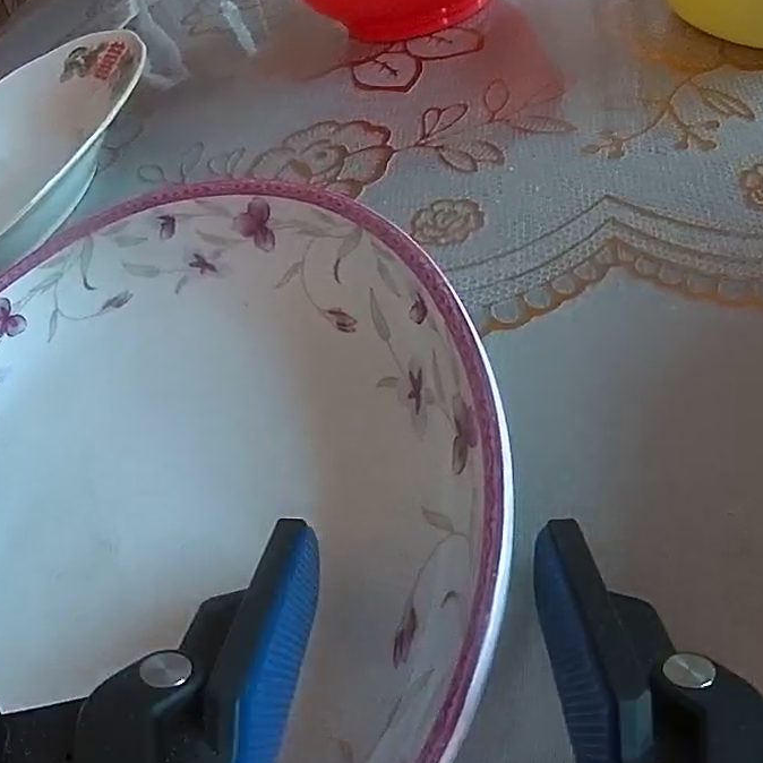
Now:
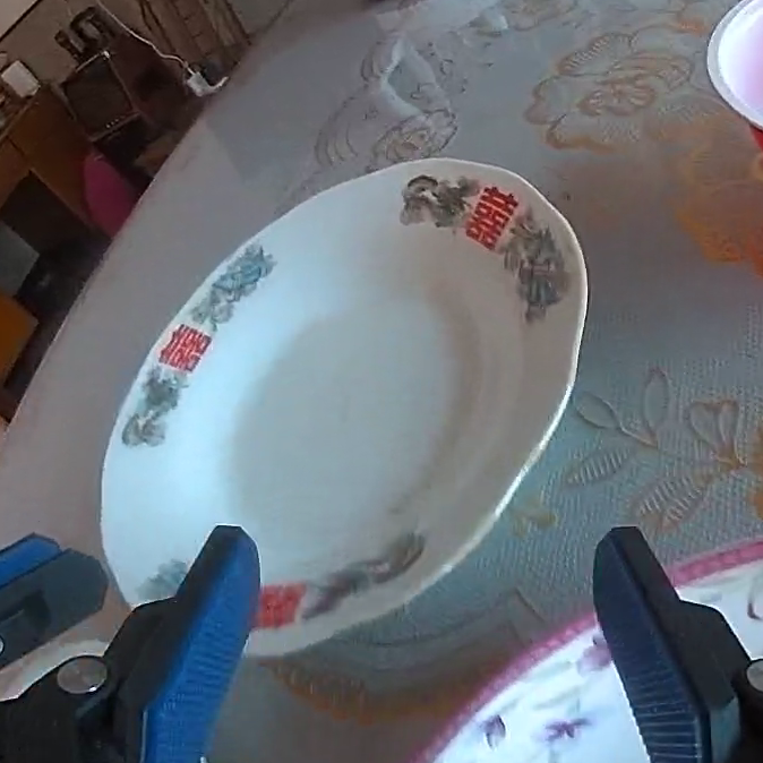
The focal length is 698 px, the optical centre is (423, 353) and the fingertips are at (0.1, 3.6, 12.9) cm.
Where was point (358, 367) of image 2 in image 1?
[14, 183]
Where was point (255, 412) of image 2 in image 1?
out of view
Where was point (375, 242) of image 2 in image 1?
[42, 99]
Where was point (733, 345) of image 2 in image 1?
[256, 120]
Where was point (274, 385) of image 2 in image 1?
out of view
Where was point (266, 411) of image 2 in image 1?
out of view
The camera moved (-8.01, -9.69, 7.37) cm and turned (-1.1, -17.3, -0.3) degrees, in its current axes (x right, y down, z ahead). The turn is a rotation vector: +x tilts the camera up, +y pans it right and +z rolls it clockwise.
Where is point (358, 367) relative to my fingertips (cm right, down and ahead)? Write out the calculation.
In image 1: (14, 183)
Lens distortion: too large to triangulate
Depth by eye ≈ 26.5 cm
Right of the camera = (x - centre x) * depth / focal length = (358 - 423) * 26.5 / 698 = -2.5 cm
Down from the camera = (y - centre y) * depth / focal length = (367 - 353) * 26.5 / 698 = 0.5 cm
From the fingertips = (right, down, depth) - fingertips = (-2.5, 0.5, 26.5) - (0.1, 3.6, 12.9) = (-2.6, -3.1, 13.6) cm
Between the fingers? no
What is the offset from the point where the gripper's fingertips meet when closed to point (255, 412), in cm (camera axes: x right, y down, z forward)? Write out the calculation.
In image 1: out of view, so can't triangulate
Depth by eye ≈ 27.7 cm
Right of the camera = (x - centre x) * depth / focal length = (255 - 423) * 27.7 / 698 = -6.7 cm
Down from the camera = (y - centre y) * depth / focal length = (412 - 353) * 27.7 / 698 = 2.3 cm
From the fingertips = (right, down, depth) - fingertips = (-6.7, 2.3, 27.7) - (0.1, 3.6, 12.9) = (-6.8, -1.3, 14.8) cm
Between the fingers? no
